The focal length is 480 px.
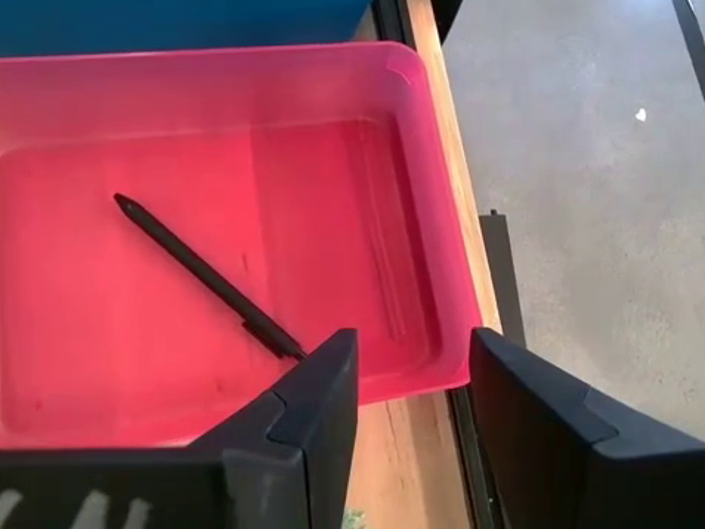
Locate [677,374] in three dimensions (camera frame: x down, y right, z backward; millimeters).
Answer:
(296, 875, -1236)

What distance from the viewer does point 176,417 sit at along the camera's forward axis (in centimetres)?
27.0

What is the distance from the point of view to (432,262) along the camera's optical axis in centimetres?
27.9

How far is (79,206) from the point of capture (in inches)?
11.37

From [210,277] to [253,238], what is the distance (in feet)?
0.118

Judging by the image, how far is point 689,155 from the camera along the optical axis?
140.9 cm

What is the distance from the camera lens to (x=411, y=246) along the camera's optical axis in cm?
30.6

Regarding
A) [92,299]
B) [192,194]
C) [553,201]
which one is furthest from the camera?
[553,201]

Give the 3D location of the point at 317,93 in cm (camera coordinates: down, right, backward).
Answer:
(-10.5, -2.1, -29.5)

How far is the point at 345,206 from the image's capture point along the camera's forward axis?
31.2 centimetres

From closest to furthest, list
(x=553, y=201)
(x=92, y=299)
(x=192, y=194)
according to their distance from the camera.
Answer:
(x=92, y=299) < (x=192, y=194) < (x=553, y=201)

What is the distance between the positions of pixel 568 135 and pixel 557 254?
374mm

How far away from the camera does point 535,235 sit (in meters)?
1.290

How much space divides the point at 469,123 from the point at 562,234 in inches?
16.03

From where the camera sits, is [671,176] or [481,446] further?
[671,176]

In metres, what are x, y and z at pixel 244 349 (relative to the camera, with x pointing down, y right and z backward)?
(0.050, -0.063, -0.284)

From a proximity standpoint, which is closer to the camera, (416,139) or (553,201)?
(416,139)

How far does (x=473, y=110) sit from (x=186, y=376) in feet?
4.189

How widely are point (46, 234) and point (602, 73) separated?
161.1 cm

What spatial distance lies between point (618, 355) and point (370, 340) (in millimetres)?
1186

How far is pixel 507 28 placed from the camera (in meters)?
1.441

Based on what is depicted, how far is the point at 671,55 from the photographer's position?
4.908 ft

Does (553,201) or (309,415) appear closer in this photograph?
(309,415)
